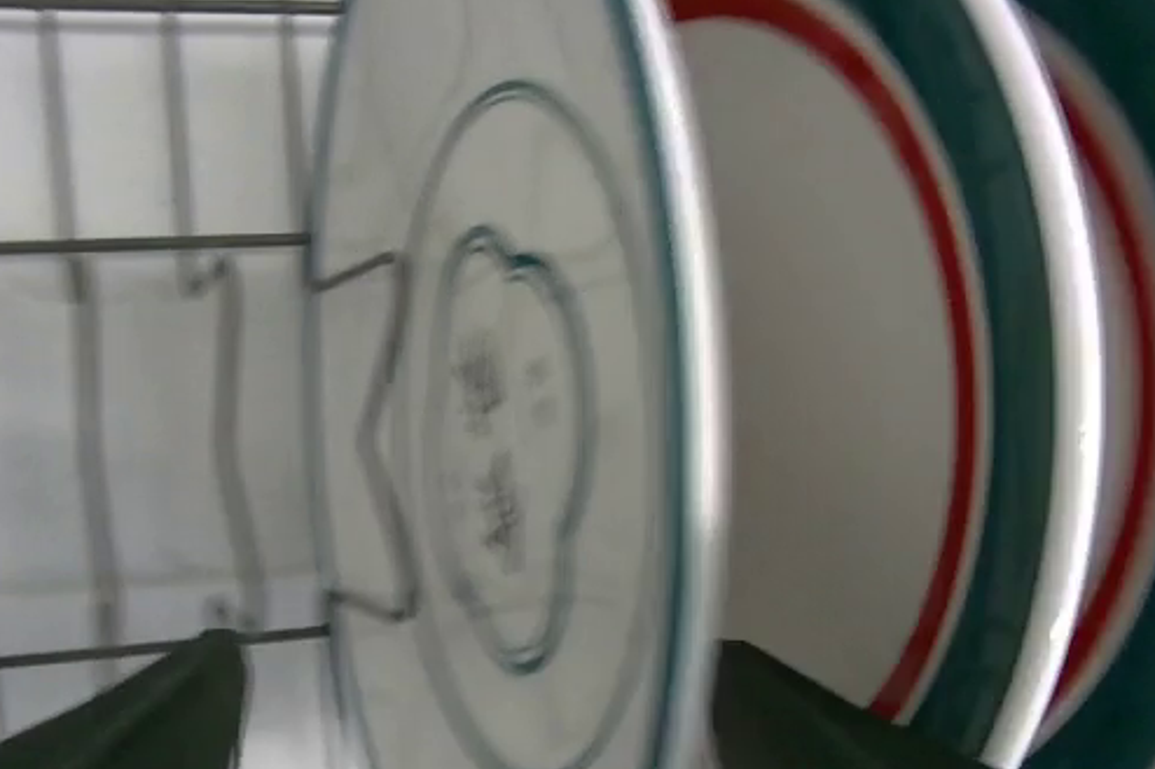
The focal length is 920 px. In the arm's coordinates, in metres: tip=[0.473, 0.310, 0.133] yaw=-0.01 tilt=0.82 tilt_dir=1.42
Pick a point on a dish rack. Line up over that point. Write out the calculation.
Dish rack: pixel (97, 246)
Going straight down, the gripper lands at: (407, 574)
Error right in the image ≈ -0.088 m
Error up in the image ≈ 0.096 m
Image right, in the arm's axes = (cos(yaw), sin(yaw)) = (cos(-0.01), sin(-0.01)) = (1.000, -0.010)
Image up, in the arm's axes = (-sin(yaw), cos(yaw)) = (0.010, 1.000)
Move = error right · image right + error up · image up = -0.088 · (1.000, -0.010) + 0.096 · (0.010, 1.000) = (-0.087, 0.097) m
Target = tip + move = (0.473, 0.310) + (-0.087, 0.097) = (0.386, 0.407) m
Length of the move = √((-0.087)² + 0.097²) = 0.130 m
Lined up to begin with (within 0.02 m)? 0.130 ≥ 0.02, so no
